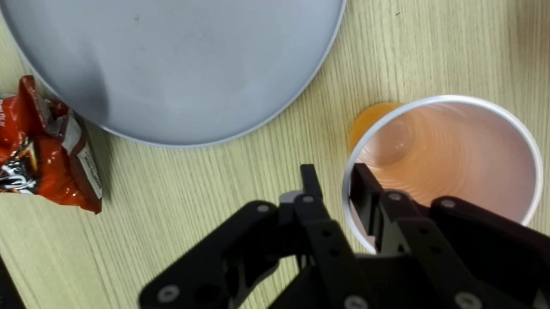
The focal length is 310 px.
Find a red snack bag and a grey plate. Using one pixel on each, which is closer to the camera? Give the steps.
Red snack bag: pixel (56, 162), depth ≈ 23.0 cm
Grey plate: pixel (184, 68), depth ≈ 25.7 cm
Compare the depths: 23.0 < 25.7
Closer to the camera: red snack bag
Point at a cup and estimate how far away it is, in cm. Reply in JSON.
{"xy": [481, 146], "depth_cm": 20.9}
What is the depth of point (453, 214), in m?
0.114
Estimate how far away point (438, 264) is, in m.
0.083
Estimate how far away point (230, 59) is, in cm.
25.4
